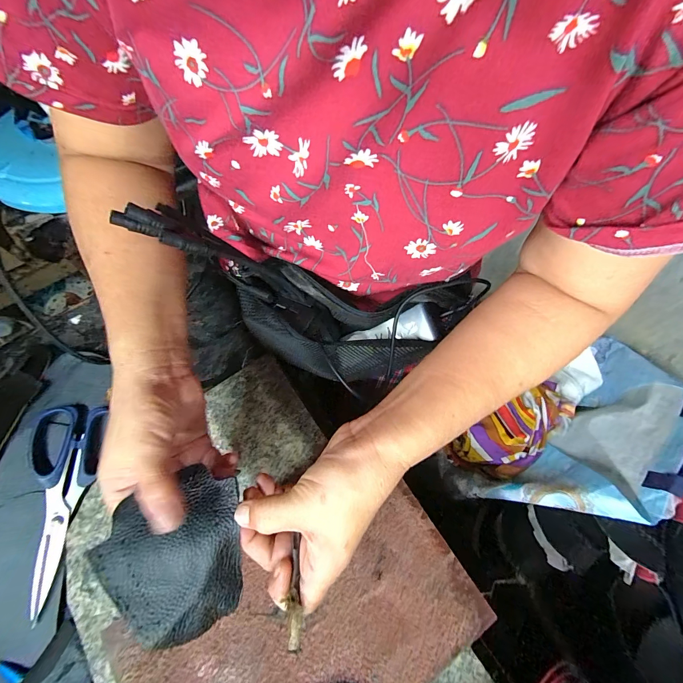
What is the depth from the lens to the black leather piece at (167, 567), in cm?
21.5
